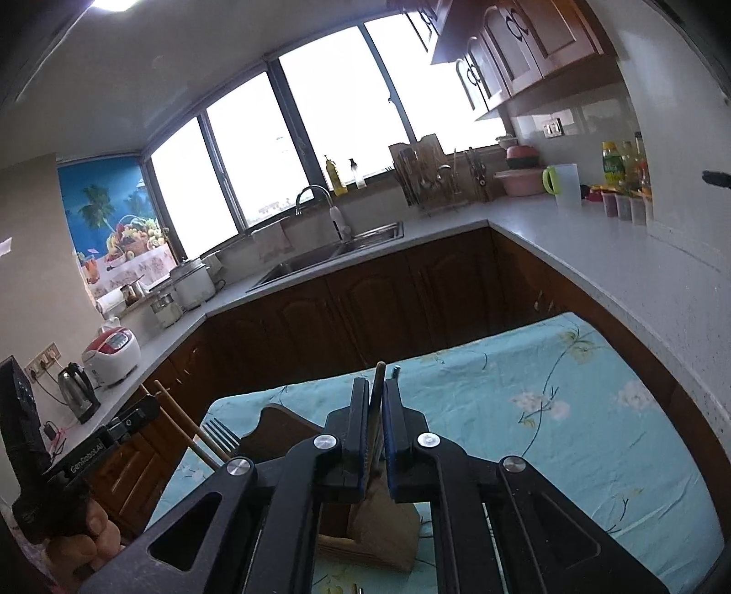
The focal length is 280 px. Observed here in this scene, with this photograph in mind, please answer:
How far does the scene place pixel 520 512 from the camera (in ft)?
0.150

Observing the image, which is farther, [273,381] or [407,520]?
[273,381]

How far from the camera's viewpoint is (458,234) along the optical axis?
3.368 feet

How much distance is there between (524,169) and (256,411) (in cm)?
145.8

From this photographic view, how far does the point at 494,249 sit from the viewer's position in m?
1.027

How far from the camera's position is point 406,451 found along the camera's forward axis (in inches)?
2.87

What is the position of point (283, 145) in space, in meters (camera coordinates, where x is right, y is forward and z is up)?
(-0.587, 1.561, 1.121)

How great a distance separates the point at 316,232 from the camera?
63.81 inches

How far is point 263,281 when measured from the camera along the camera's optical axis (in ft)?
4.564

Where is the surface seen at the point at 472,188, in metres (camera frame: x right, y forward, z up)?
(0.516, 1.270, 0.643)

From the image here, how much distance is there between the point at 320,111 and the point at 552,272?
1668mm

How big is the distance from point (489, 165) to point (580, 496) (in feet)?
4.877

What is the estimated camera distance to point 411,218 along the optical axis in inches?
58.66

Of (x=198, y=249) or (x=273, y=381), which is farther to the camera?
(x=198, y=249)

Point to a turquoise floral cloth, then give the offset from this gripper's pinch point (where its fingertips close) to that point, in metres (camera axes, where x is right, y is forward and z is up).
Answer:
(571,411), offset (0.242, 0.134, -0.082)

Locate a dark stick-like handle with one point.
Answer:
(378, 384)

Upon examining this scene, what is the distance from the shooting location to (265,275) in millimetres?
1539

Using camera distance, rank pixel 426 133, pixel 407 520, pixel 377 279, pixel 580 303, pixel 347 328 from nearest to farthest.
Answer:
pixel 407 520
pixel 580 303
pixel 377 279
pixel 347 328
pixel 426 133

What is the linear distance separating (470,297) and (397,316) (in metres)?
0.321
